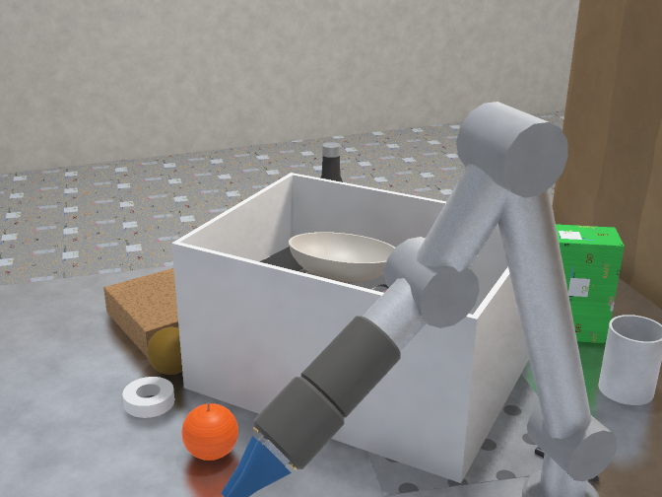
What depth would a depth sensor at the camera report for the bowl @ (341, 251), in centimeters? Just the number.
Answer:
111.1
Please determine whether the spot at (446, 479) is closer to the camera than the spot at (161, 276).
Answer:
Yes.
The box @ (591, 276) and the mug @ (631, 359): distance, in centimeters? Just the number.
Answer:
16.2
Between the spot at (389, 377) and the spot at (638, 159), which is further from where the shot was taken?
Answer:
spot at (638, 159)
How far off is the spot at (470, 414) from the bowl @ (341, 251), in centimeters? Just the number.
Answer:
31.2
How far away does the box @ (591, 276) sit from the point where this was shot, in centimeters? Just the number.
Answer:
117.1
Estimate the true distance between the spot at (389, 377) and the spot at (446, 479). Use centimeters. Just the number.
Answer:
14.1
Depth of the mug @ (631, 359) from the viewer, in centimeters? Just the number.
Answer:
104.7
